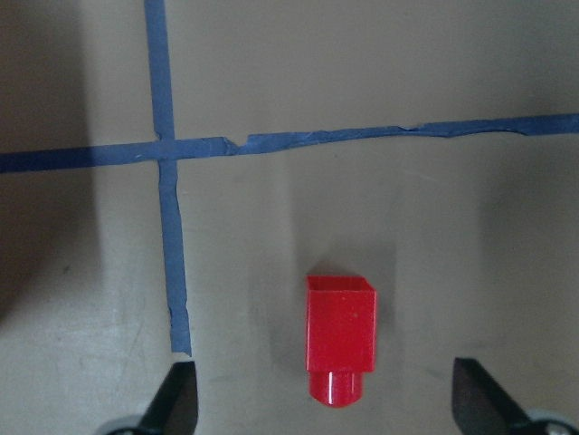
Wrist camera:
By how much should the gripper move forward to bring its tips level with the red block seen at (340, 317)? 0.026m
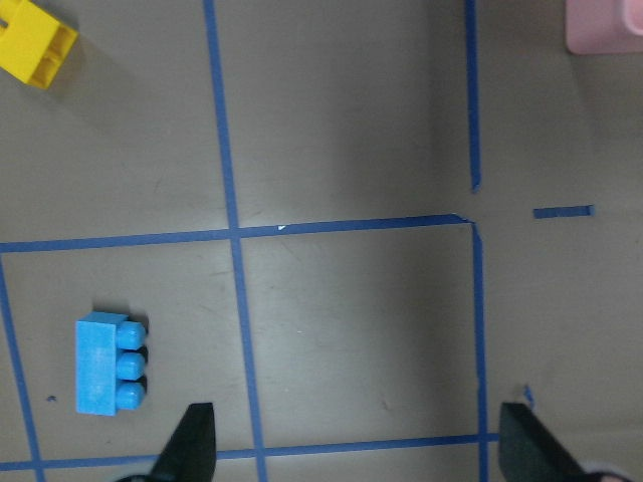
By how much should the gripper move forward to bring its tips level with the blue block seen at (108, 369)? 0.285m
